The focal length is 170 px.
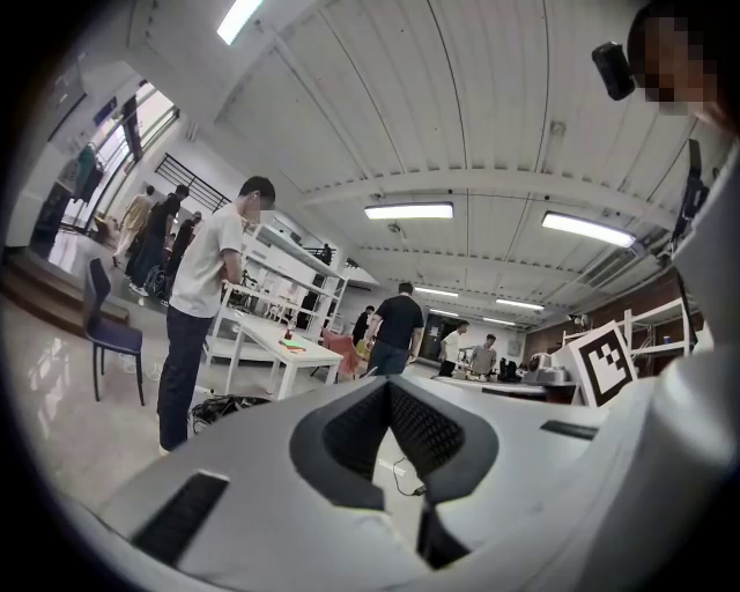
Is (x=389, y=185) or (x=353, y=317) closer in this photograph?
(x=389, y=185)

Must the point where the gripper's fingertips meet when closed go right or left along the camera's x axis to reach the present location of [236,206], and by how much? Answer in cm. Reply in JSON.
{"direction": "left", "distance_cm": 81.0}

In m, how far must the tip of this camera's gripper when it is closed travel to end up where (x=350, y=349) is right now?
2.467

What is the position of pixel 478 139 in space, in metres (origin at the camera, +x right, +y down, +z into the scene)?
(0.929, -1.445, 1.217)

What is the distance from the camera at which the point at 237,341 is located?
1.256 meters

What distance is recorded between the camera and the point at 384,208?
211.1 centimetres

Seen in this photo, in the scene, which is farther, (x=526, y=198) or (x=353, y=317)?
(x=353, y=317)

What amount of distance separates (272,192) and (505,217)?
8.633ft

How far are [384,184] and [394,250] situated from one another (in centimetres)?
193.5

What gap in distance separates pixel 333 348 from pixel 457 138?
2889 mm

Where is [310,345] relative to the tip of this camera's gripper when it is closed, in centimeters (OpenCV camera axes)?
(-63.0, 43.2, 134.5)

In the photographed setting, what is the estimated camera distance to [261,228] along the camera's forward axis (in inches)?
76.87

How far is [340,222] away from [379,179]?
155.4 centimetres

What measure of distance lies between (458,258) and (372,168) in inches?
91.01

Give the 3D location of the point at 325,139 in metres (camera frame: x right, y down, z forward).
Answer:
(-0.650, -1.794, 1.633)

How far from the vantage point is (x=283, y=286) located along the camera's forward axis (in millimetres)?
5290

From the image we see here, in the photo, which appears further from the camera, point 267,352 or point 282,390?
point 267,352

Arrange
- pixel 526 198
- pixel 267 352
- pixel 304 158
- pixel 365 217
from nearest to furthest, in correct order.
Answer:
1. pixel 526 198
2. pixel 304 158
3. pixel 267 352
4. pixel 365 217

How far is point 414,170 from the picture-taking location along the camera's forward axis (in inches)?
72.37

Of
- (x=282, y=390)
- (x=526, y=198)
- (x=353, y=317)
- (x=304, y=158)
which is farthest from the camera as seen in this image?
(x=353, y=317)

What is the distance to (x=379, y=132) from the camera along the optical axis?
1452 millimetres

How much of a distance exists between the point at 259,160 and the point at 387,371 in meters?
3.642

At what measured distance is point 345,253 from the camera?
3.899 m

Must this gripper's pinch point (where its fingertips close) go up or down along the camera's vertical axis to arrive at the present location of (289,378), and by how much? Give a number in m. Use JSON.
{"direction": "down", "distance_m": 0.505}

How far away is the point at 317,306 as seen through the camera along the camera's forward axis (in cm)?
346.1

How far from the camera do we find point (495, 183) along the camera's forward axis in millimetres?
1451

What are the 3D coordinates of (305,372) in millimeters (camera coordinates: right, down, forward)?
(-1208, 1337, 2553)
